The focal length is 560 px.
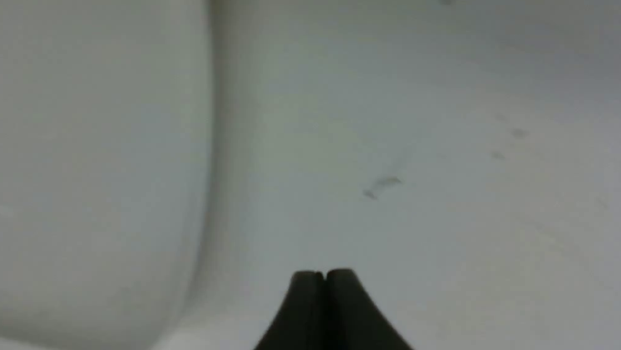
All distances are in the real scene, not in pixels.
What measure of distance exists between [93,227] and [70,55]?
0.093 meters

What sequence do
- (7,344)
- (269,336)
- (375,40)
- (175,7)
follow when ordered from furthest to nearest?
(7,344)
(175,7)
(375,40)
(269,336)

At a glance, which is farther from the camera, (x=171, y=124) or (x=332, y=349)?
(x=171, y=124)

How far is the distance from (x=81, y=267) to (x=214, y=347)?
0.086 meters

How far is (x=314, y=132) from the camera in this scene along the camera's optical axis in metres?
0.266

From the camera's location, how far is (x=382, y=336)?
88 millimetres

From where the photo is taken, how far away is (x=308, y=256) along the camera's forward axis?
264 millimetres

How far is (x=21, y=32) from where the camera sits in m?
0.309

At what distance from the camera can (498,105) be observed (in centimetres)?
24.5

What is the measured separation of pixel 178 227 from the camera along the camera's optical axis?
0.918ft

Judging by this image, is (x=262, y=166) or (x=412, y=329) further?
(x=262, y=166)

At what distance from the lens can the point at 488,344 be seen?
0.239 metres

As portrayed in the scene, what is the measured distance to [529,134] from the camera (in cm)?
24.1

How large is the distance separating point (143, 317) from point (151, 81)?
0.120 meters

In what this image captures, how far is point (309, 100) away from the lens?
0.268 meters

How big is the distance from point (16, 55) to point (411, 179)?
0.228 metres

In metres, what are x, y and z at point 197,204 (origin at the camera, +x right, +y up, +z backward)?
(-0.056, -0.015, -0.277)

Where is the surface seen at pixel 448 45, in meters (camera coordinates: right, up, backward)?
(0.062, 0.058, -0.252)

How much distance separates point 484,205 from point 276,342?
0.177 meters

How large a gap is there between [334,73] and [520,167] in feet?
0.307

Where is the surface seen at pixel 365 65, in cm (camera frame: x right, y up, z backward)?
(2.6, 5.1, -26.1)

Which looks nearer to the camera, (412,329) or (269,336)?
(269,336)

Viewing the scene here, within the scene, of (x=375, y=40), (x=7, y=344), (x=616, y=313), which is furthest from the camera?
(x=7, y=344)
